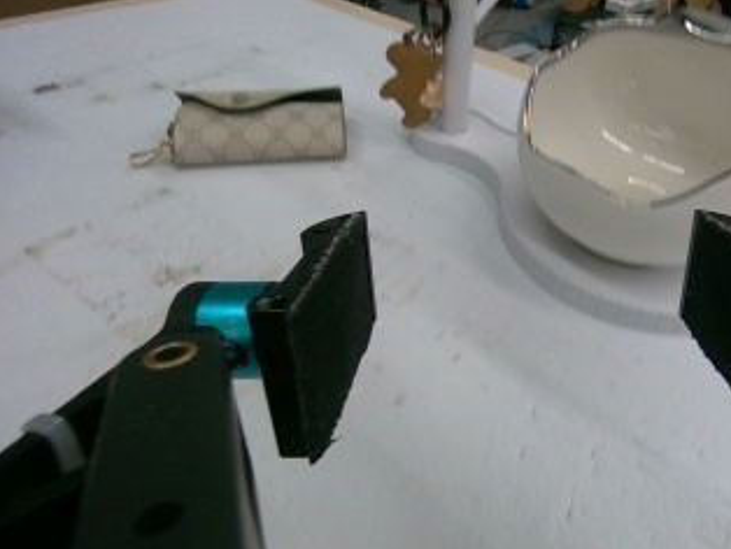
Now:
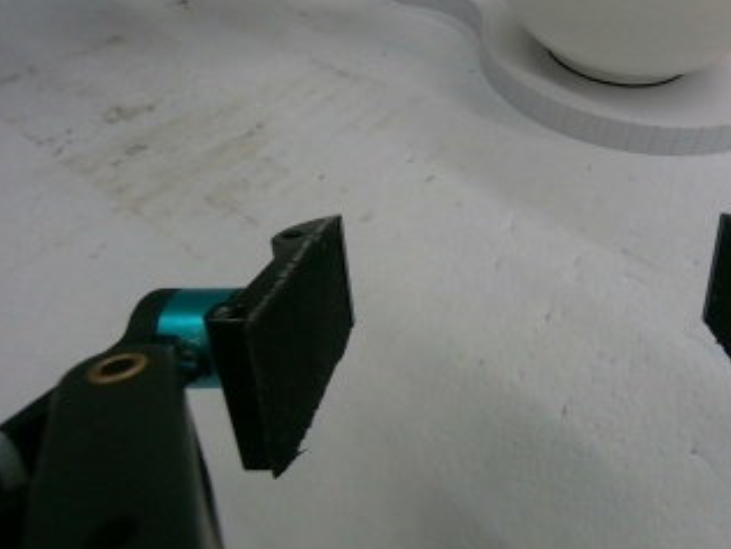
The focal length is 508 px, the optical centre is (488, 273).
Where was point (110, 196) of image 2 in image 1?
hidden
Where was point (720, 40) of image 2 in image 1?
hidden
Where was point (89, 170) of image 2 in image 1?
[140, 340]
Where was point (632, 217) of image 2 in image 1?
[641, 403]
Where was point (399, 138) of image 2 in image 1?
[427, 311]
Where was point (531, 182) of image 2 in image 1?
[550, 363]
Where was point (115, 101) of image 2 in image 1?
[164, 261]
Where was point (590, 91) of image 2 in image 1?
[600, 271]
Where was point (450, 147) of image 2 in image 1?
[474, 322]
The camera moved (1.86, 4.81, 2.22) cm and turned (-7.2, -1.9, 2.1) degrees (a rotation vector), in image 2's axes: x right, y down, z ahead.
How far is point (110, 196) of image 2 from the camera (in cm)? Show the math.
Same point in image 1: hidden, so can't triangulate
Depth by eye ≈ 19.5 cm
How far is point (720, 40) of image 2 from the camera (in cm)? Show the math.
Same point in image 1: hidden, so can't triangulate
Depth by eye ≈ 20.0 cm
